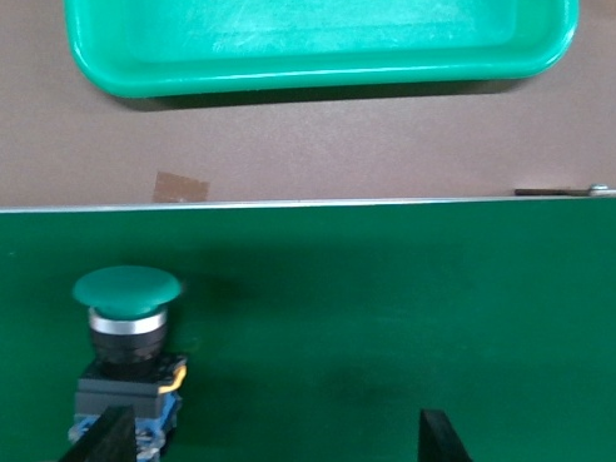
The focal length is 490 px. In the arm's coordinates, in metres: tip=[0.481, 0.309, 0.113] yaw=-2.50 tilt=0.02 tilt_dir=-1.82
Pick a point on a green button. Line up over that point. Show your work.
Green button: pixel (125, 343)
Spot straight below the gripper: (285, 370)
Offset right in the picture ≈ -0.059 m
Offset up in the picture ≈ 0.021 m
Picture right, in the arm's axes = (cos(yaw), sin(yaw)) = (cos(-2.50), sin(-2.50)) = (-0.801, -0.598)
Picture up, in the arm's axes = (-sin(yaw), cos(yaw)) = (0.598, -0.801)
Move = offset right × picture right + offset up × picture up = -0.059 × (-0.801, -0.598) + 0.021 × (0.598, -0.801) = (0.060, 0.018) m
New position = tip + move = (0.481, 0.309) + (0.060, 0.018) = (0.541, 0.327) m
Length of the move = √(0.060² + 0.018²) = 0.063 m
Lined up before the move (within 0.02 m)? 0.063 ≥ 0.02, so no
